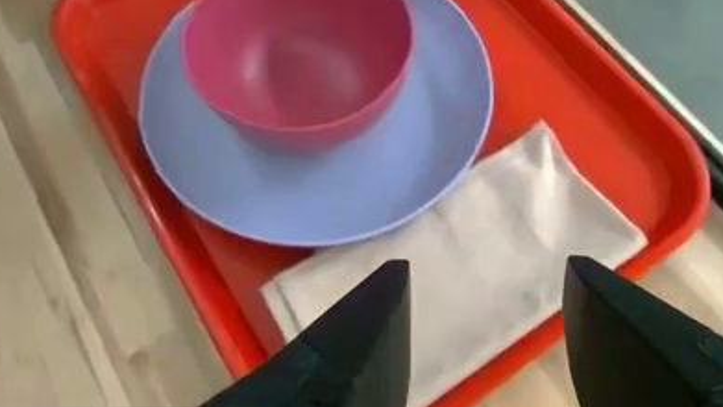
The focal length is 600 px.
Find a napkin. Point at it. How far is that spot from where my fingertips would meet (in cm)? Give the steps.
Where the fingertips would meet: at (486, 281), depth ≈ 10.9 cm
Napkin: at (470, 261), depth ≈ 40.8 cm
Ahead = object depth − fingertip depth = 40.8 − 10.9 = 29.9 cm
Right of the fingertips ≈ 1.8 cm
Down from the fingertips ≈ 3.7 cm
Total distance = √(ahead² + right² + down²) = √(29.9² + 1.8² + 3.7²) = 30.2 cm
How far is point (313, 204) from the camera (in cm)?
42.2
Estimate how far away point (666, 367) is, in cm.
6.6
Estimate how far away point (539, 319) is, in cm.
38.6
